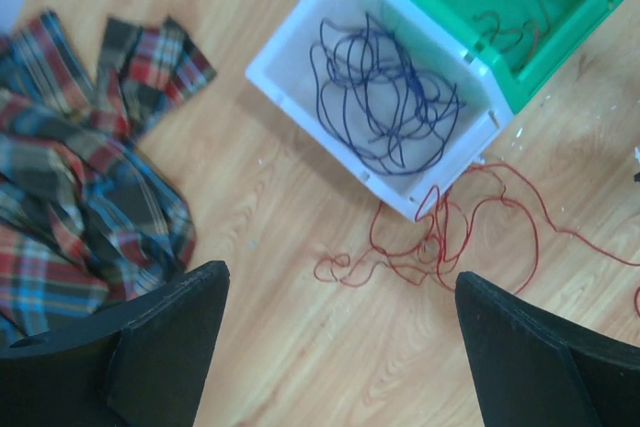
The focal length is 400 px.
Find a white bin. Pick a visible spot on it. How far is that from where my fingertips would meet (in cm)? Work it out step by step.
Where the fingertips would meet: pixel (339, 274), depth ≈ 14.9 cm
White bin: pixel (279, 73), depth ≈ 31.4 cm
Ahead = object depth - fingertip depth = 31.4 - 14.9 = 16.5 cm
Right of the fingertips ≈ -4.9 cm
Down from the fingertips ≈ -13.9 cm
Straight-line distance = √(ahead² + right² + down²) = √(16.5² + (-4.9)² + (-13.9)²) = 22.1 cm
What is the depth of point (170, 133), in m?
0.404
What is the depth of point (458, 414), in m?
0.390
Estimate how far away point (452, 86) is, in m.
0.340
